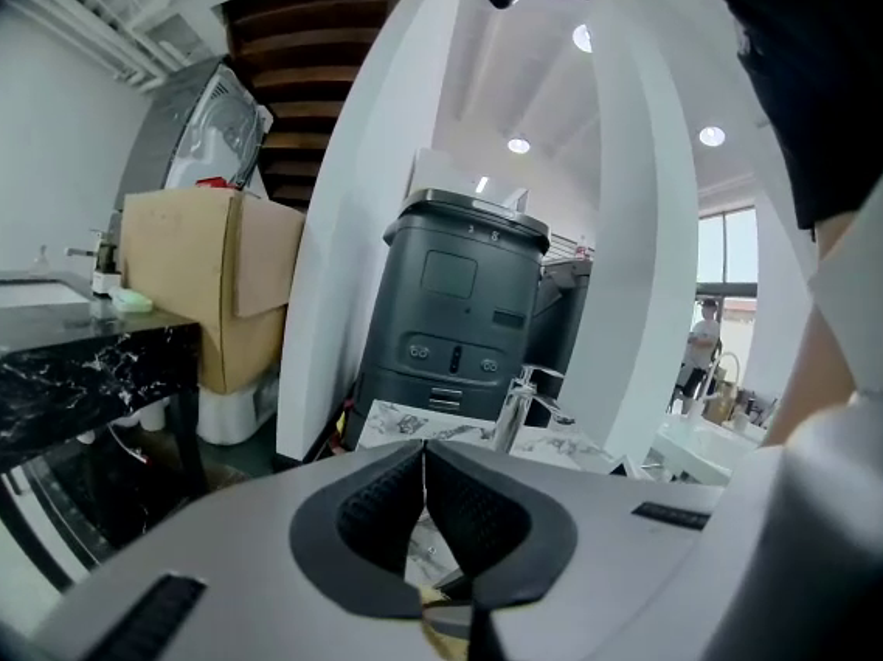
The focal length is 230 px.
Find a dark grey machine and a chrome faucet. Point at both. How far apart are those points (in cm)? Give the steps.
Dark grey machine: at (450, 321), depth ~ 69.9 cm
Chrome faucet: at (520, 396), depth ~ 33.4 cm
Difference in the image plane ~ 13.3 cm
Depth difference = 69.9 - 33.4 = 36.5 cm
Total distance = sqrt(difference in the image plane**2 + depth difference**2) = sqrt(13.3**2 + 36.5**2) = 38.8 cm
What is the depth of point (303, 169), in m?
1.795
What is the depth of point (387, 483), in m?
0.078
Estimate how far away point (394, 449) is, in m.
0.097
